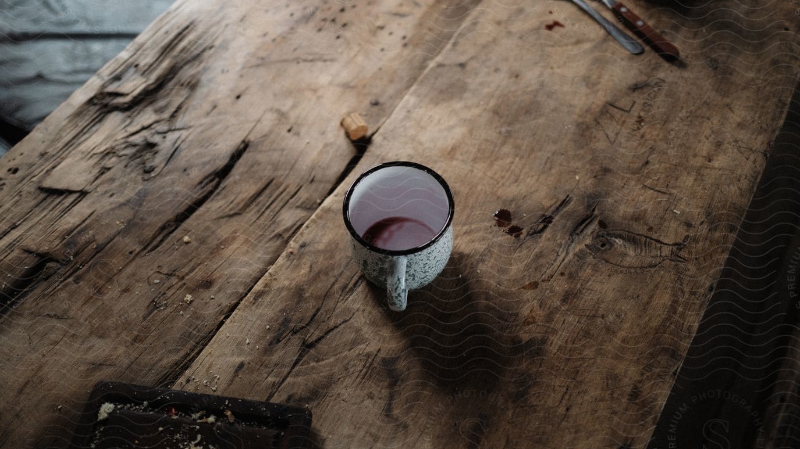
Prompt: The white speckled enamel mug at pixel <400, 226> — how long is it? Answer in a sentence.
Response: From one end to the other, the white speckled enamel mug at pixel <400, 226> is roughly 4.4 in.

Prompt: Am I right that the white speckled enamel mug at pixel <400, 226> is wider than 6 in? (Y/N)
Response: N

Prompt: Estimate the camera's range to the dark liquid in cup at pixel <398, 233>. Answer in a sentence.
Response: The camera sees the dark liquid in cup at pixel <398, 233> at a depth of 27.3 in.

